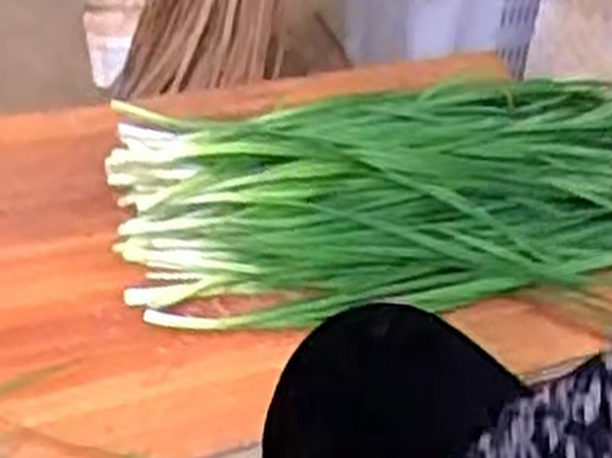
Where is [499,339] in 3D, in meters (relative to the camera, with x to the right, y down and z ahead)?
(0.130, 0.075, 0.747)

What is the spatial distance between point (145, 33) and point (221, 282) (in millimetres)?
570

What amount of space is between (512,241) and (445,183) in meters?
0.06

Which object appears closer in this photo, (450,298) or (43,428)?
(43,428)

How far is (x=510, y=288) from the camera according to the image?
764 millimetres

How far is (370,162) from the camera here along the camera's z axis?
0.76 metres

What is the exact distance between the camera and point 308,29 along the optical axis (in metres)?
1.52

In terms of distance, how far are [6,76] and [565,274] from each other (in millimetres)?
993

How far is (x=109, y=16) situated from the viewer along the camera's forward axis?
4.413ft

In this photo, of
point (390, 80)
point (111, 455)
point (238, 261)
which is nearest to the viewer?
point (111, 455)

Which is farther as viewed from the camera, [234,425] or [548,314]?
[548,314]

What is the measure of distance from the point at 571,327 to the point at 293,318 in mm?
193

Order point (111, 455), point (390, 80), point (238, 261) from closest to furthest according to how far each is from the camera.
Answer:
point (111, 455), point (238, 261), point (390, 80)

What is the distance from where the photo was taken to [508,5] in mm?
1213

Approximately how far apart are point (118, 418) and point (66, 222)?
0.573 feet

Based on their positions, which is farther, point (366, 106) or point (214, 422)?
point (366, 106)

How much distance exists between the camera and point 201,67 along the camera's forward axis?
4.207ft

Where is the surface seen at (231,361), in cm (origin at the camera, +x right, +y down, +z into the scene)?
(-4.7, 8.4, 72.2)

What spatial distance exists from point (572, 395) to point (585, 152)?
49.2 cm

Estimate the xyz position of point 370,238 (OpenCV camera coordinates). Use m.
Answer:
(0.044, 0.006, 0.755)

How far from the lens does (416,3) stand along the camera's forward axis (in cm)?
120.4

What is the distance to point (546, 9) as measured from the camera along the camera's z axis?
1.10 metres

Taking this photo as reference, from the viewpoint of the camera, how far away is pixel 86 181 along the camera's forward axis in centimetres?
83.2
